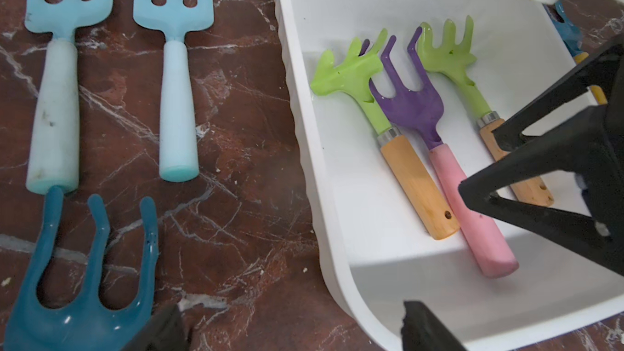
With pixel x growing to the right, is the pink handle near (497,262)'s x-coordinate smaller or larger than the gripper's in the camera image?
Larger.

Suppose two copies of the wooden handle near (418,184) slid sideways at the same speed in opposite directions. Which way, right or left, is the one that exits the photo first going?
Right.

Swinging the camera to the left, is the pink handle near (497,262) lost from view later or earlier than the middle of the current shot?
Earlier.

